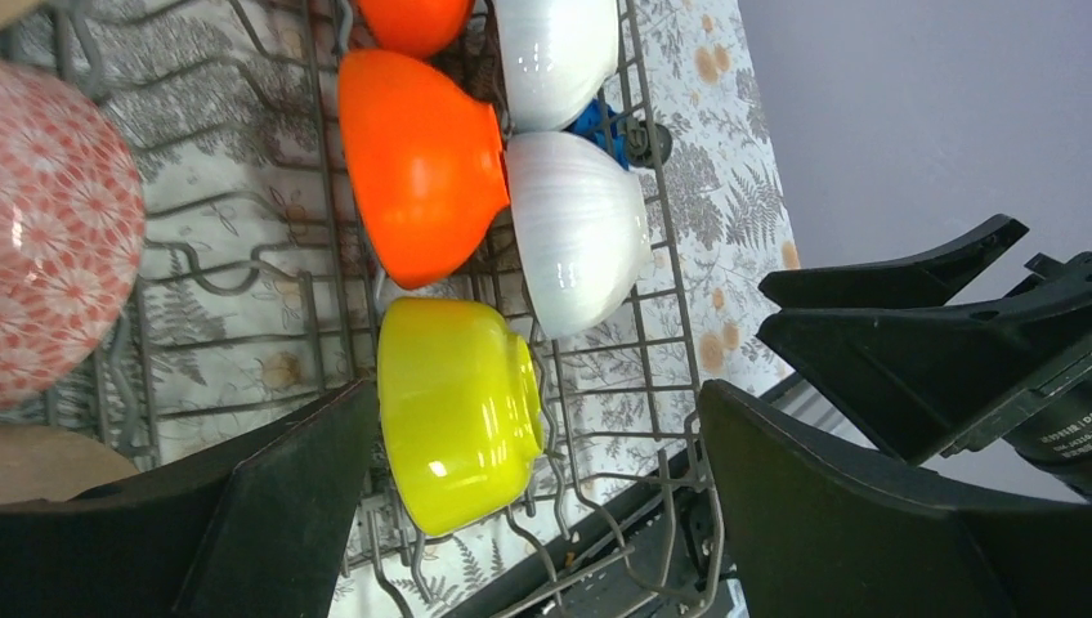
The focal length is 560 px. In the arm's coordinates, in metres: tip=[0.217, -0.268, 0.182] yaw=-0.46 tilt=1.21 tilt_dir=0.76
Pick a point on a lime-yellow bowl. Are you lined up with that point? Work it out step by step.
Lime-yellow bowl: pixel (460, 406)
Where the gripper would land if lowered vertically: (395, 396)
Offset right in the picture ~ 0.023 m
Offset up in the picture ~ -0.004 m
Picture right, in the arm's axes = (cos(yaw), sin(yaw)) = (cos(-0.46), sin(-0.46)) = (0.896, -0.444)
Picture up, in the arm's axes = (-sin(yaw), cos(yaw)) = (0.444, 0.896)
Move = offset right * picture right + offset up * picture up = 0.023 * (0.896, -0.444) + (-0.004) * (0.444, 0.896) = (0.019, -0.014) m
New position = tip + move = (0.217, -0.268) + (0.019, -0.014) = (0.236, -0.282) m
Distance to move = sqrt(0.019**2 + (-0.014)**2) = 0.024 m
Lined up (within 0.02 m)? 0.024 >= 0.02, so no
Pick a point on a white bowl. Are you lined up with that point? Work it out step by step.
White bowl: pixel (578, 198)
Where the gripper would land if lowered vertically: (395, 396)
Offset right in the picture ~ 0.084 m
Offset up in the picture ~ 0.097 m
Picture right, in the arm's axes = (cos(yaw), sin(yaw)) = (cos(-0.46), sin(-0.46)) = (0.896, -0.444)
Picture up, in the arm's axes = (-sin(yaw), cos(yaw)) = (0.444, 0.896)
Move = offset right * picture right + offset up * picture up = 0.084 * (0.896, -0.444) + 0.097 * (0.444, 0.896) = (0.118, 0.050) m
New position = tip + move = (0.217, -0.268) + (0.118, 0.050) = (0.335, -0.218) m
Distance to move = sqrt(0.118**2 + 0.050**2) = 0.128 m
Lined up (within 0.02 m)? 0.128 >= 0.02, so no
